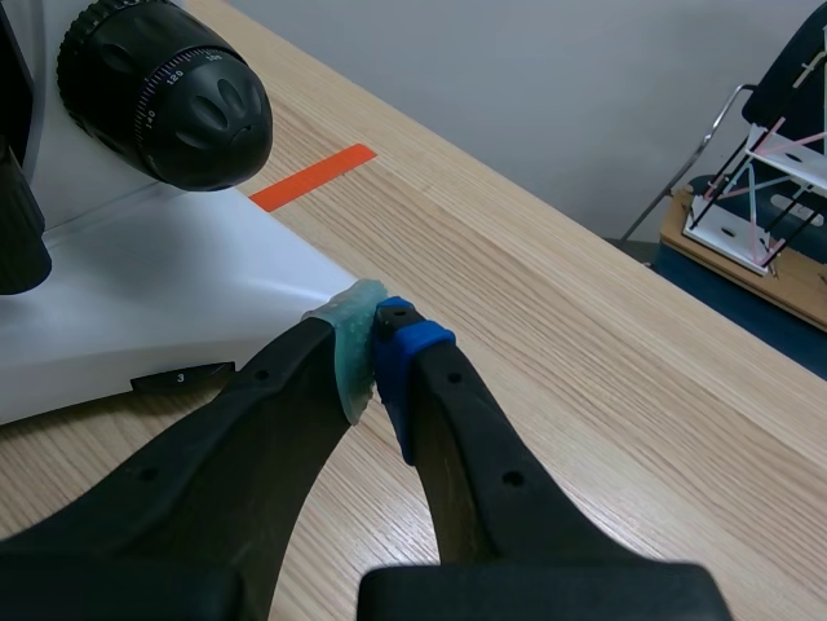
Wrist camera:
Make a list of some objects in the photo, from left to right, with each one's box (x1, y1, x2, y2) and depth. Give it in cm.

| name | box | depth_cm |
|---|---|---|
| white microscope | [0, 0, 354, 423] | 20.8 |
| orange tape strip | [249, 144, 377, 212] | 34.8 |
| dark blue chair | [620, 3, 827, 263] | 80.8 |
| brown wooden board | [660, 191, 827, 331] | 84.6 |

